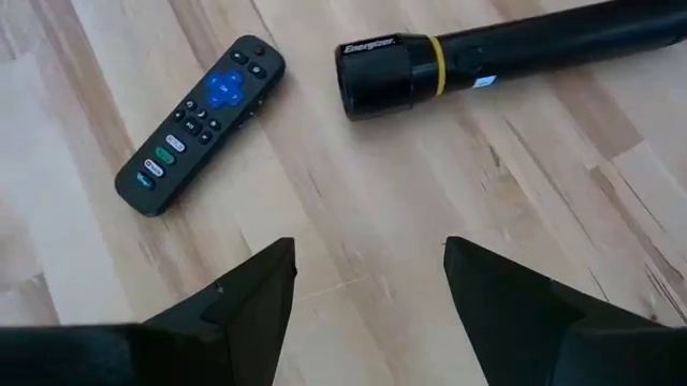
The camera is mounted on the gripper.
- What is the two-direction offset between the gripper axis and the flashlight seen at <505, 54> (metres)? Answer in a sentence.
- The alignment correction needed for the flashlight seen at <505, 54> in the gripper frame is 0.089 m to the right and 0.062 m up.
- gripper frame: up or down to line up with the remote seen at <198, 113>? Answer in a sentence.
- In the end effector's frame, the vertical direction toward the remote seen at <198, 113> is up.
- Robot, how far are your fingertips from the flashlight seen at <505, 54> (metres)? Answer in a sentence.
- Measured at the fingertips, my distance to the flashlight seen at <505, 54> is 0.171 m.
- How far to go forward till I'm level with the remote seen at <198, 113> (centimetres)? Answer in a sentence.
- For the fingertips to be even with the remote seen at <198, 113>, the arm must advance 13.4 cm.
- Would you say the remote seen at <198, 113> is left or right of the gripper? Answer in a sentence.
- To center on the remote seen at <198, 113>, the arm must translate left.
